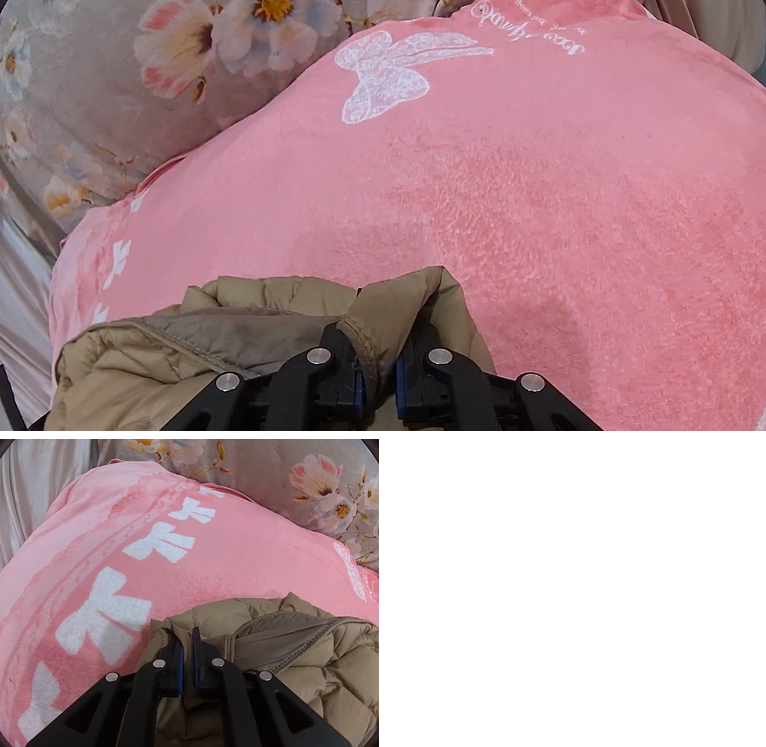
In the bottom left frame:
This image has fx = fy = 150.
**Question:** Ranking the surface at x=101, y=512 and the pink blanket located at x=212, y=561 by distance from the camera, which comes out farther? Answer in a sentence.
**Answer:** My answer is the surface at x=101, y=512.

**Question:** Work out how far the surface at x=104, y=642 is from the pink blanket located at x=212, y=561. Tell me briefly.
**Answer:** approx 0.18 meters

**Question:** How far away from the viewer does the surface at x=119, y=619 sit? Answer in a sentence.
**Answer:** It's roughly 0.15 meters from the lens.

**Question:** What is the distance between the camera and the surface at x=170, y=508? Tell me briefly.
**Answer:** Estimated at 0.32 meters.

